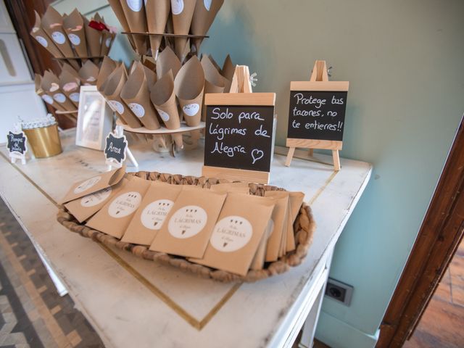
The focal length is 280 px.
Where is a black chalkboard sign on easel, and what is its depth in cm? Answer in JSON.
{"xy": [238, 133], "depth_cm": 55.9}
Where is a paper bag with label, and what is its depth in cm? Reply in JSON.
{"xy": [238, 233], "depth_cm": 36.6}
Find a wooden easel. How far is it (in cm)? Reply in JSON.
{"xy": [315, 143], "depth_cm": 61.1}
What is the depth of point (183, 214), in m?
0.397
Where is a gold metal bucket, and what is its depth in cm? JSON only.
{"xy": [44, 141], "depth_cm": 75.9}
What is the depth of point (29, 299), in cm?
100.0
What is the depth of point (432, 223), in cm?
62.3
